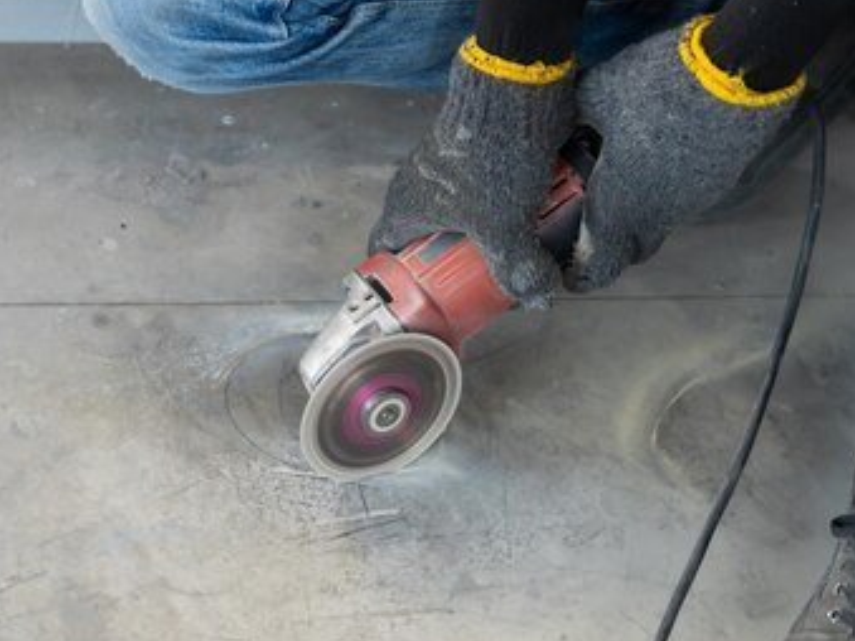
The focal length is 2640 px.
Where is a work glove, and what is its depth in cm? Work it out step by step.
Position in the image: (664, 145)
Edges: (573, 288), (709, 18)
Size in pixels = √((709 − 573)² + (288 − 18)²) = 302 px
Real size ≈ 17.9 cm
Distance = focal length × real size / size in pixels = 2640 × 17.9 / 302 = 156.5 cm
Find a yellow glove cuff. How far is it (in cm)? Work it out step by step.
Position in the image: (722, 76)
Edges: (679, 41), (785, 102)
Size in pixels = √((785 − 679)² + (102 − 41)²) = 122 px
Real size ≈ 7.1 cm
Distance = focal length × real size / size in pixels = 2640 × 7.1 / 122 = 153.6 cm
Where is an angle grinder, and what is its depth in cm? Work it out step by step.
Position in the image: (414, 336)
Edges: (308, 463), (593, 132)
Size in pixels = √((593 − 308)² + (463 − 132)²) = 437 px
Real size ≈ 27.6 cm
Distance = focal length × real size / size in pixels = 2640 × 27.6 / 437 = 166.7 cm
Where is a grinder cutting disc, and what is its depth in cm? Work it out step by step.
Position in the image: (379, 407)
Edges: (308, 460), (450, 352)
Size in pixels = √((450 − 308)² + (460 − 352)²) = 178 px
Real size ≈ 11.4 cm
Distance = focal length × real size / size in pixels = 2640 × 11.4 / 178 = 169.1 cm
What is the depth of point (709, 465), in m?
1.788
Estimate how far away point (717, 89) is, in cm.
153.3
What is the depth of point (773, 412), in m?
1.824
